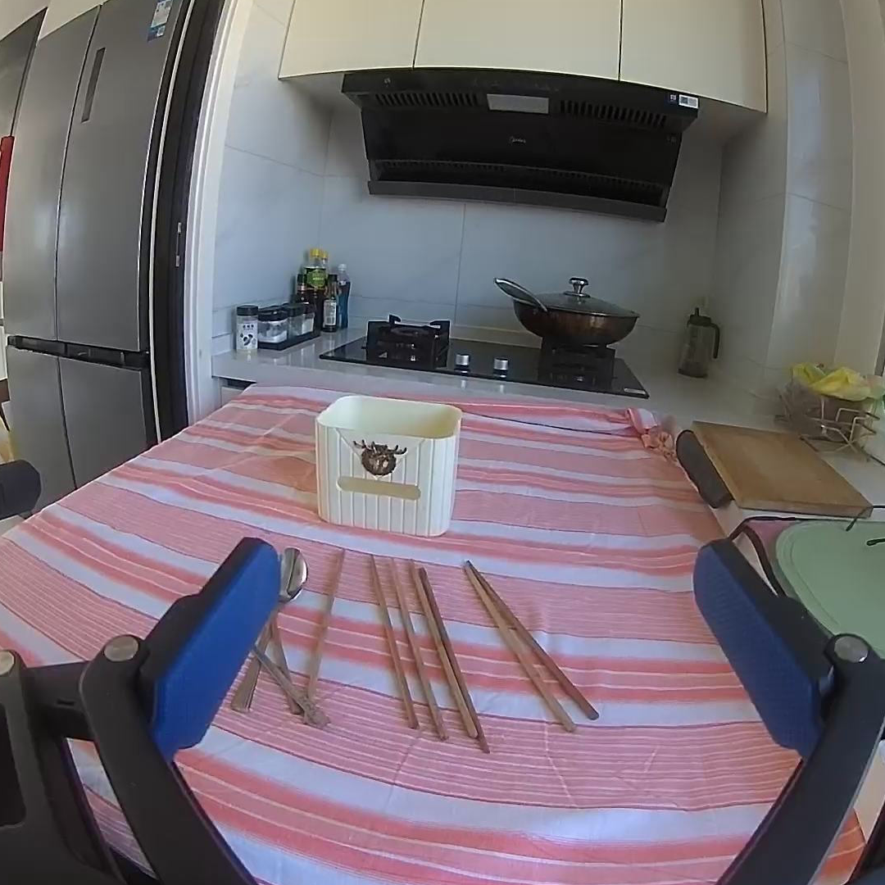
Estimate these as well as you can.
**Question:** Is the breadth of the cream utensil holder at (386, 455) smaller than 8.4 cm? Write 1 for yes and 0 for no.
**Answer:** 0

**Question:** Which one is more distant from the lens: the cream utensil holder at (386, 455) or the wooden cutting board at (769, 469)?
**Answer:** Farther: the wooden cutting board

